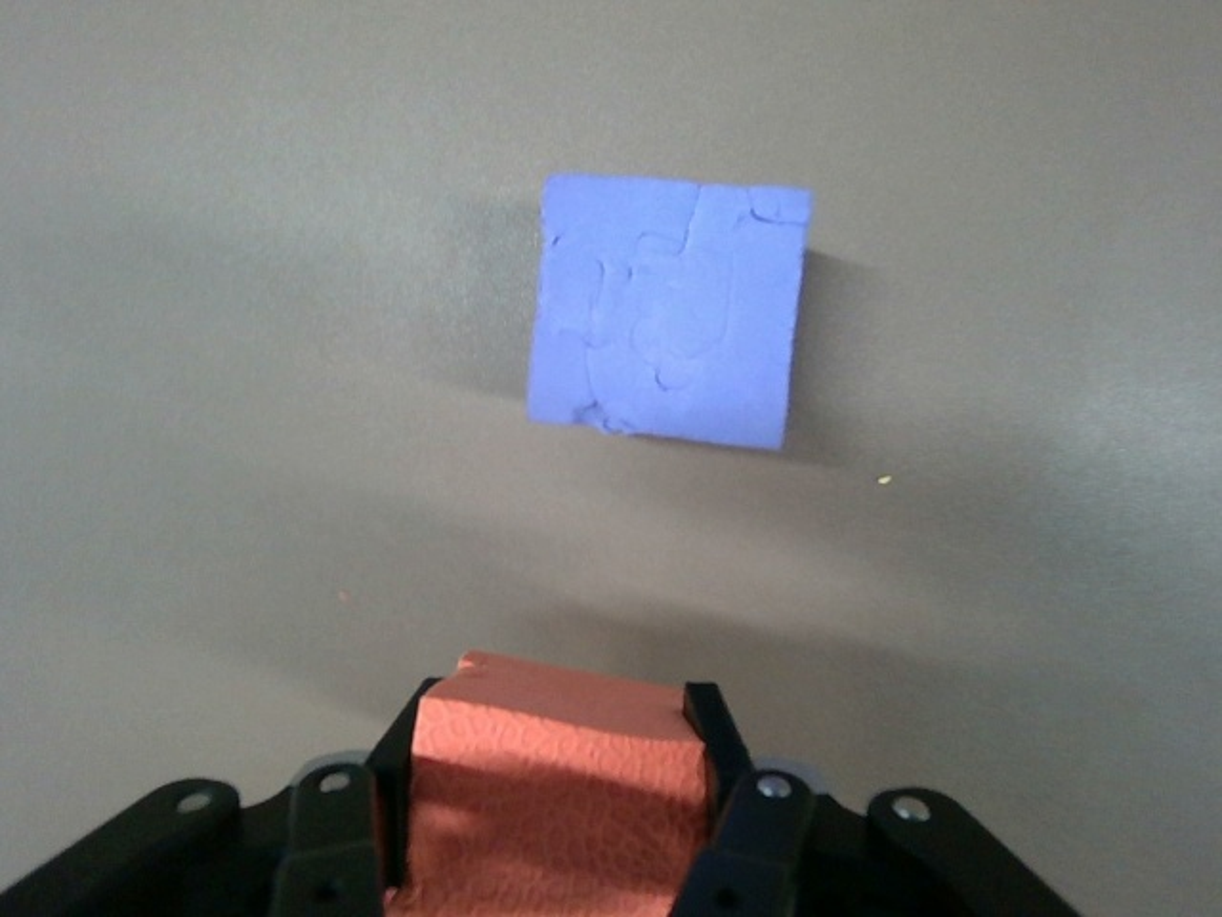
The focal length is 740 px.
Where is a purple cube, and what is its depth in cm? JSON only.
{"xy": [667, 308], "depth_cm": 17.3}
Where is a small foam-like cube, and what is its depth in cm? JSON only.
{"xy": [550, 786], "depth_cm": 12.8}
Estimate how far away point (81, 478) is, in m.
0.26
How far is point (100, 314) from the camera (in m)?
0.25
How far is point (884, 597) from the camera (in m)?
0.23
